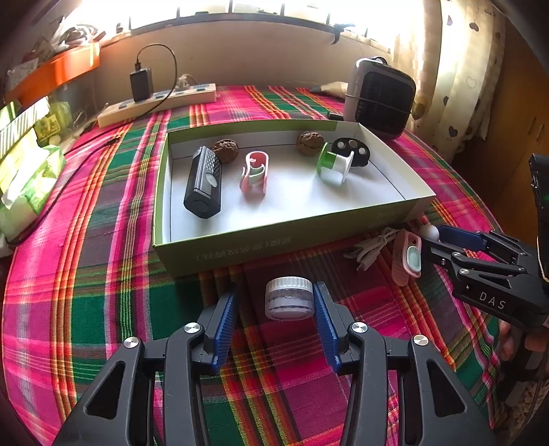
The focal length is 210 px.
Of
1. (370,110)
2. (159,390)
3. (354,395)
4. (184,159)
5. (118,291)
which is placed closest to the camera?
(354,395)

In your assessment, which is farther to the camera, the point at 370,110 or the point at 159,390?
the point at 370,110

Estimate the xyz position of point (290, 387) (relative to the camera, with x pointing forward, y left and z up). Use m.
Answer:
(0.094, -0.009, -0.085)

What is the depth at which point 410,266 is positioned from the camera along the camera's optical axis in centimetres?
12.6

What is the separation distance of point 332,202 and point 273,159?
8.0 cm

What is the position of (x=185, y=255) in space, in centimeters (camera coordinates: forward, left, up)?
(11.0, 4.9, -1.2)

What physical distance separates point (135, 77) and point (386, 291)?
1.625 ft

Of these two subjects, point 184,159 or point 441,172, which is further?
point 441,172

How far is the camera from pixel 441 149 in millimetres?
665

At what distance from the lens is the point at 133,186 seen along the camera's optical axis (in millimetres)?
176

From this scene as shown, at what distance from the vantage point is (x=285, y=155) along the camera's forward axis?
223 mm

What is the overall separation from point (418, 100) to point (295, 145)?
43.3 centimetres

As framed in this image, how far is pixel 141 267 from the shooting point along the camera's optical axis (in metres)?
0.127

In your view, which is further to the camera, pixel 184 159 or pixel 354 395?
pixel 184 159

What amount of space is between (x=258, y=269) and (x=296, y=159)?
0.139 m

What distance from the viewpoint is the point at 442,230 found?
0.171 metres

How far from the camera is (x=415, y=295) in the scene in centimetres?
13.5

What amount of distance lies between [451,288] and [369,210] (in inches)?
4.72

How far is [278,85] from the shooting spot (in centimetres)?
50.6

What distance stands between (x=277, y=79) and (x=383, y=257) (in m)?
0.577

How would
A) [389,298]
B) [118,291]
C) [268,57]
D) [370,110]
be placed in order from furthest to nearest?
[268,57] → [370,110] → [389,298] → [118,291]

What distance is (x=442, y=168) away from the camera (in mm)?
298

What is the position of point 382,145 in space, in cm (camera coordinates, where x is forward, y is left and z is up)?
(21.4, -13.0, 10.5)
